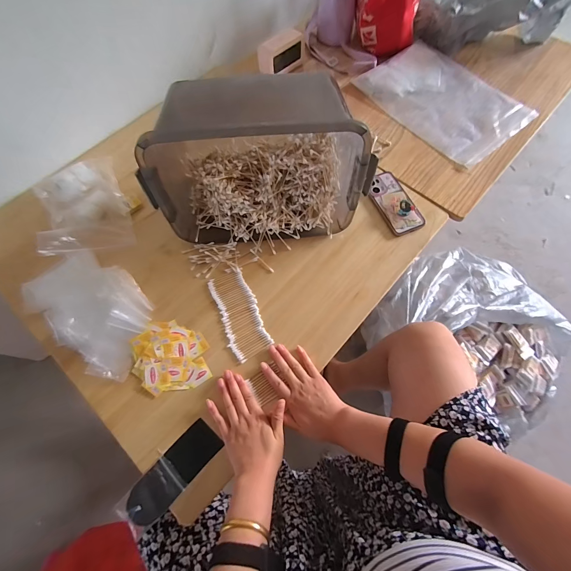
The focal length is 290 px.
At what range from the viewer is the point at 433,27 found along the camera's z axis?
858mm

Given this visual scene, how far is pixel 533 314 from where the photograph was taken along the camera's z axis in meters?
0.88

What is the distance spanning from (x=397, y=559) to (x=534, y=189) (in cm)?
165.0

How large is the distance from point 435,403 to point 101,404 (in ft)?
1.85

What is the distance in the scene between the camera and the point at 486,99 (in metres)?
0.80

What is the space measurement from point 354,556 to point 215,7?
117.6 cm

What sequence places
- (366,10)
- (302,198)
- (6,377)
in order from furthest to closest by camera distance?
(6,377) → (366,10) → (302,198)

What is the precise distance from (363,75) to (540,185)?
3.748 feet

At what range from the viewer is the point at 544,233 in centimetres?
126.2

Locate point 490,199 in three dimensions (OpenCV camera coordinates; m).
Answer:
(0.914, -0.384, 1.302)

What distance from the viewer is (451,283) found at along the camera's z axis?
0.97m

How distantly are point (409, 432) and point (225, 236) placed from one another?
479 millimetres

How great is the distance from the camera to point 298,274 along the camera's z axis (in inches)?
23.80

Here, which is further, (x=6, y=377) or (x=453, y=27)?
(x=6, y=377)

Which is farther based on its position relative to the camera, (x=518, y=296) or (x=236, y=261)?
(x=518, y=296)

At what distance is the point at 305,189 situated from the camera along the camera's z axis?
2.016 feet

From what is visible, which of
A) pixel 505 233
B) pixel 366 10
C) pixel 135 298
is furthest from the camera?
pixel 505 233

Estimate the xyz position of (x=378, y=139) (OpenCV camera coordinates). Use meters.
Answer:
(0.235, -0.370, 0.741)

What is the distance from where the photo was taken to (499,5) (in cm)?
76.9

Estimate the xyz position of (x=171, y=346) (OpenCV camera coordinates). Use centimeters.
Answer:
(-21.2, 11.3, 54.2)

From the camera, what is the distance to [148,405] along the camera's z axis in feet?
1.68

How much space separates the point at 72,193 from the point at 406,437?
0.77m
